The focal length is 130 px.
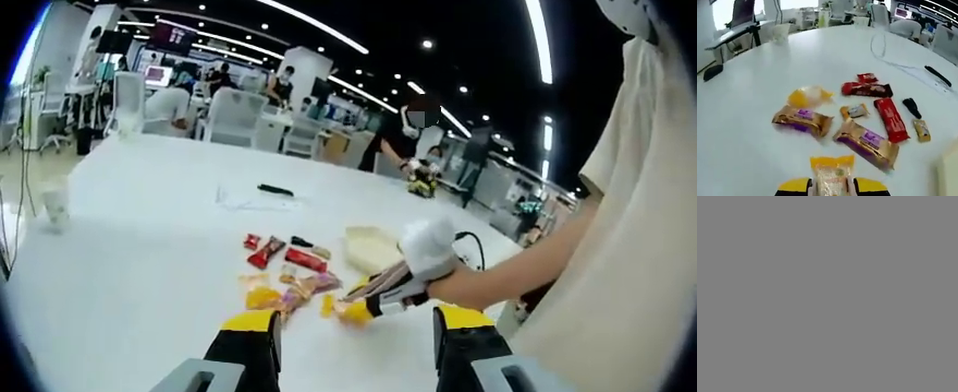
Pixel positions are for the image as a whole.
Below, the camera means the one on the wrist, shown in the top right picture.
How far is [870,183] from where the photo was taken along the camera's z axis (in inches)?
3.07

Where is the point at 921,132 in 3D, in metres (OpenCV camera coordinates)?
(0.149, 0.049, 0.165)

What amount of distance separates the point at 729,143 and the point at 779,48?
40.9 centimetres

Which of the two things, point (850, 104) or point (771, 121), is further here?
point (850, 104)

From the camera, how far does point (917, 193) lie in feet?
0.33

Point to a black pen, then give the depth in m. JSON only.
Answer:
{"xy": [939, 75], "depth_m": 0.316}

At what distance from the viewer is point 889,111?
189 mm

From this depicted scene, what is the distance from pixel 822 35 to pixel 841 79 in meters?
0.41

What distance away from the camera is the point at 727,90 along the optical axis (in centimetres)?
27.0

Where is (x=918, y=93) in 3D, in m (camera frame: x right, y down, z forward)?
(0.208, -0.017, 0.250)

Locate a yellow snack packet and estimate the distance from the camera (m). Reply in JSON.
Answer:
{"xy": [831, 186], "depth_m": 0.107}

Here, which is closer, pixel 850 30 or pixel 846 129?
pixel 846 129

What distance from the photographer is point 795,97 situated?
208 mm

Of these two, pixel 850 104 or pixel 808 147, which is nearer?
pixel 808 147

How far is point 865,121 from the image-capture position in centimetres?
19.0

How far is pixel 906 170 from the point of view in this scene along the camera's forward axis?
0.13m

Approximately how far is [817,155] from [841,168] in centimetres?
3.6

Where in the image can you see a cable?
(899, 66)

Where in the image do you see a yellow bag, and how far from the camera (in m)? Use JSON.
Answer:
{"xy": [808, 95], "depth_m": 0.204}

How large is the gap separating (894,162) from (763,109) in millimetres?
223

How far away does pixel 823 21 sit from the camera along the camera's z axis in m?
3.46

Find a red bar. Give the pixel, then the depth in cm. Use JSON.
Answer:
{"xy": [891, 119], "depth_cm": 17.8}
